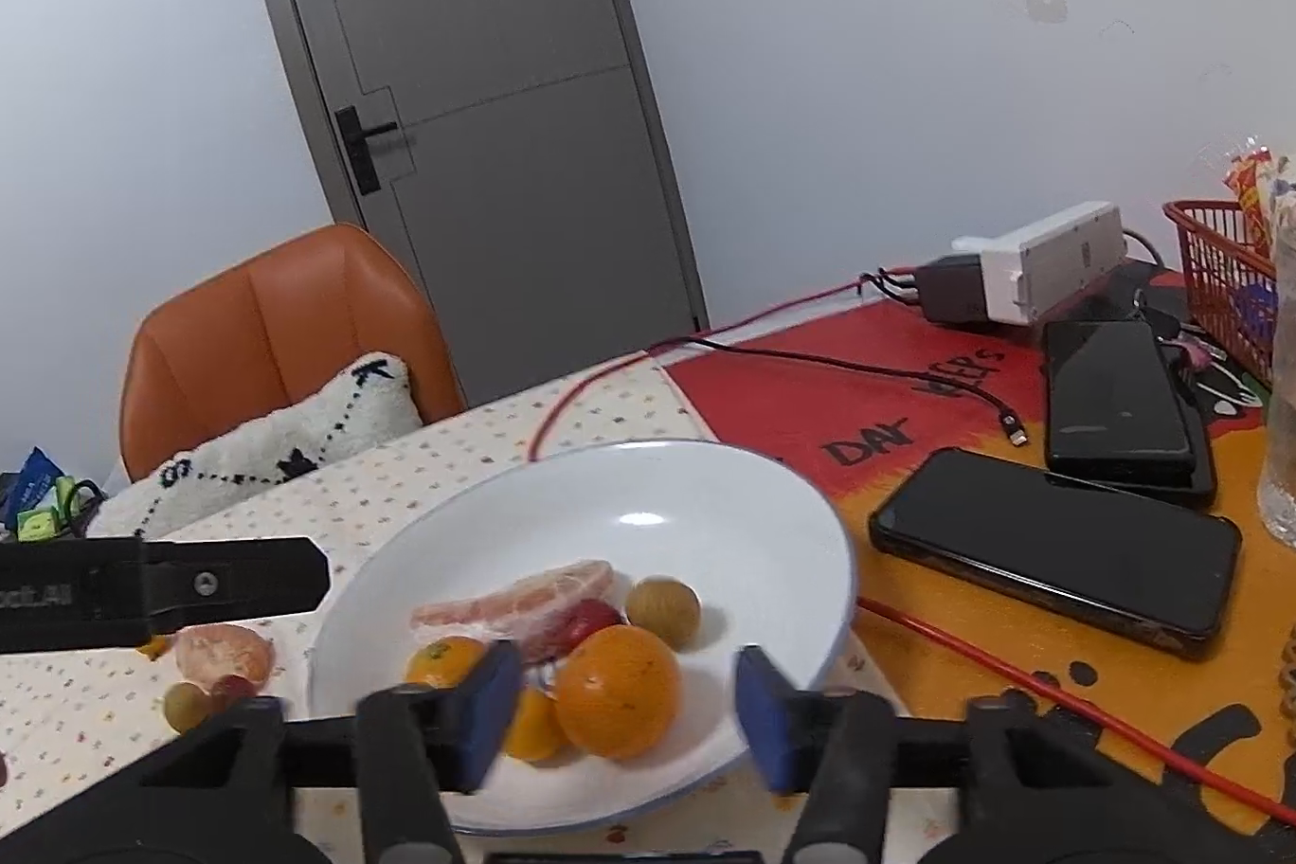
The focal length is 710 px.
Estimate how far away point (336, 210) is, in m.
1.598
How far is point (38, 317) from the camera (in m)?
1.446
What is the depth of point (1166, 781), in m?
0.156
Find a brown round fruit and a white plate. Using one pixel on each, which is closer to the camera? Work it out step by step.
Brown round fruit: at (659, 605), depth ≈ 25.4 cm
White plate: at (723, 519), depth ≈ 29.5 cm
Compare the depths: 25.4 < 29.5
Closer to the camera: brown round fruit
